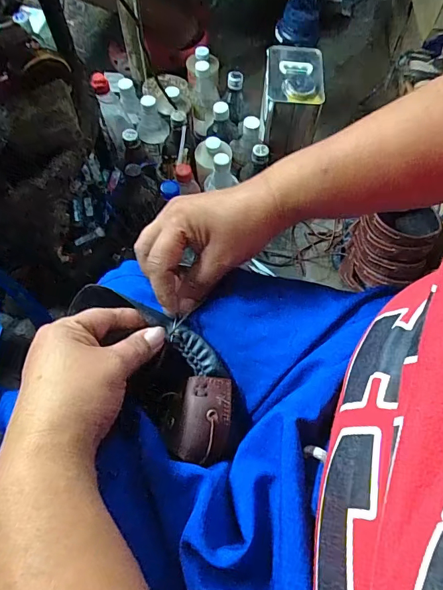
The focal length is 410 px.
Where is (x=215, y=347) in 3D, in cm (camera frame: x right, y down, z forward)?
(-0.4, 4.1, 31.7)

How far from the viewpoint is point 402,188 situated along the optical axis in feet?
0.976

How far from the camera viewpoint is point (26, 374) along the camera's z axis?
24.0 centimetres

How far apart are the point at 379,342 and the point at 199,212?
0.503 ft

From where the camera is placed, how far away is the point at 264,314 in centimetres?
32.7

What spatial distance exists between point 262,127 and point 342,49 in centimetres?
54.6

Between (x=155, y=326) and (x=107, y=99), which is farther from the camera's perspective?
(x=107, y=99)

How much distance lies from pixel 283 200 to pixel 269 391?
0.472ft

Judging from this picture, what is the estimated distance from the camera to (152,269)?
0.303 meters

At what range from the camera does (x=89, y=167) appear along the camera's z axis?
2.700 feet

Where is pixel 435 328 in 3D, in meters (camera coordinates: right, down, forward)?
(0.090, 0.014, 0.169)

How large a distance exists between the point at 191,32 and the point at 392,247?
0.748 m

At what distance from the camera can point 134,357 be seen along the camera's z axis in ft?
0.899

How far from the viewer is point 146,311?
1.032ft

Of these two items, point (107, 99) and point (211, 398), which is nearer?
point (211, 398)

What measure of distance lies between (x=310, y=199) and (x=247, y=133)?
53.0cm

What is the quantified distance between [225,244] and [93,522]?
0.191 meters

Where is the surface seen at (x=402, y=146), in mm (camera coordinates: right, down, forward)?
(129, -106, 286)

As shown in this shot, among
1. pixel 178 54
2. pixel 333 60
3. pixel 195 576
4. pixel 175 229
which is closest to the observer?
pixel 195 576

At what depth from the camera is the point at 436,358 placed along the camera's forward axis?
161 millimetres

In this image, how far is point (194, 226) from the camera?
300 millimetres

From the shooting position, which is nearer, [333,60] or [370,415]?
[370,415]

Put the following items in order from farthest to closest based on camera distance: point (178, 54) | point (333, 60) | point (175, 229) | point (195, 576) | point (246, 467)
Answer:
point (333, 60) → point (178, 54) → point (175, 229) → point (246, 467) → point (195, 576)
